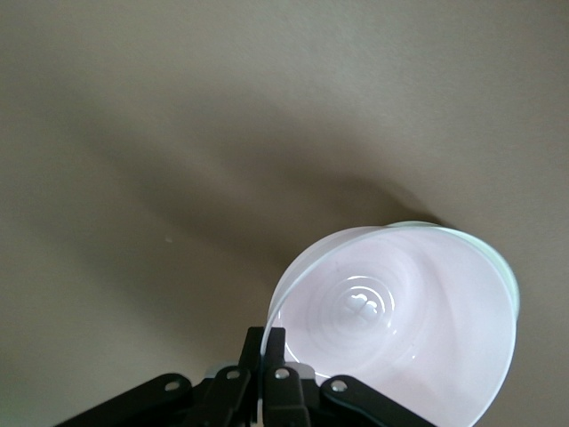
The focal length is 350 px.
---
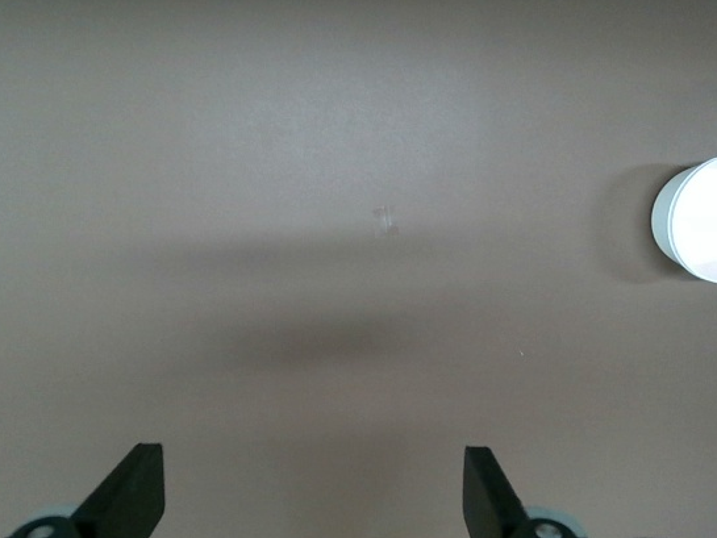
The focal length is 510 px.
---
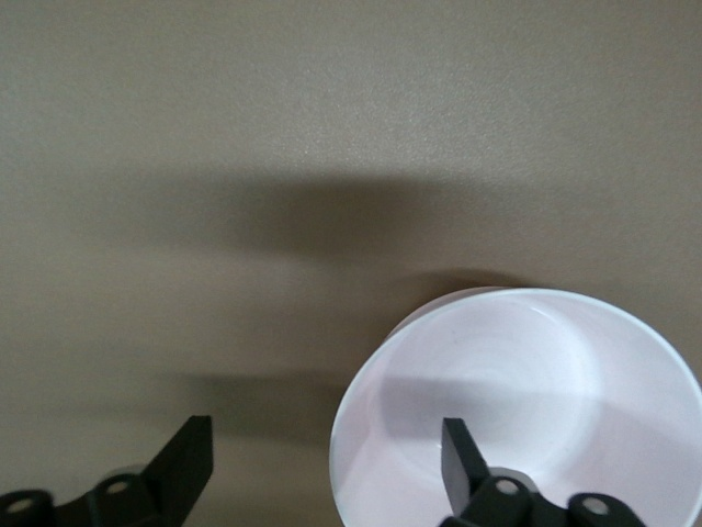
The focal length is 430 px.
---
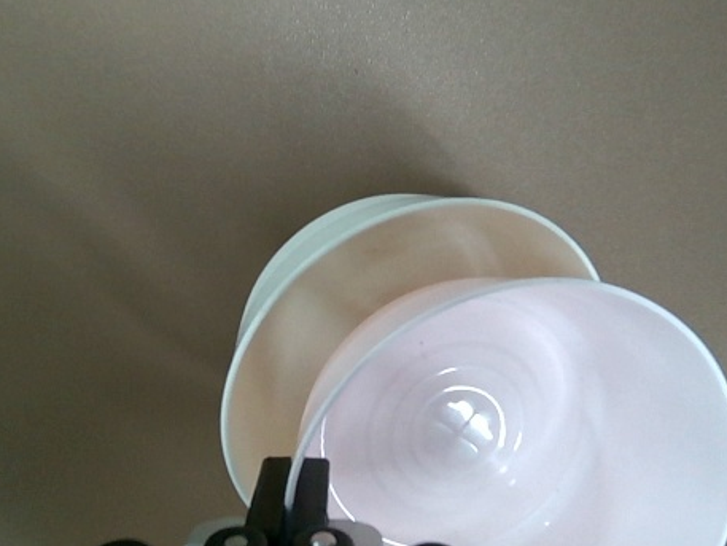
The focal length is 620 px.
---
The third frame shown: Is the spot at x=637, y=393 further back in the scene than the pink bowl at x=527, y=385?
no
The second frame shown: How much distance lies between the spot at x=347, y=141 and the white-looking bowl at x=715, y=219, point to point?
approximately 373 mm
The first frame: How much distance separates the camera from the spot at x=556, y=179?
approximately 239 mm
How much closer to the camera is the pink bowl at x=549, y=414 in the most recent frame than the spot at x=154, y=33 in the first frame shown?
43 mm
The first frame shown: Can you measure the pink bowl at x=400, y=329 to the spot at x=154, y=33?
approximately 252 mm
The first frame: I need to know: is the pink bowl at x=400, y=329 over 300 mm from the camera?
no
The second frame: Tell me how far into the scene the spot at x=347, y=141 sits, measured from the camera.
approximately 493 mm
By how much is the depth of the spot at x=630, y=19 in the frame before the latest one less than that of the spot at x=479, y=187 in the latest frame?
75 mm
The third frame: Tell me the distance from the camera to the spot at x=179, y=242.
approximately 176 mm
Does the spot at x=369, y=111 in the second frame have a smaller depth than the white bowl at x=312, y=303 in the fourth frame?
no
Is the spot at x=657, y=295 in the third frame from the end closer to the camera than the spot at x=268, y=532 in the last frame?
no
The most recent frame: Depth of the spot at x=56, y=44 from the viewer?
approximately 208 mm
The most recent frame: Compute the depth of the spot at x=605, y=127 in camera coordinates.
approximately 221 mm
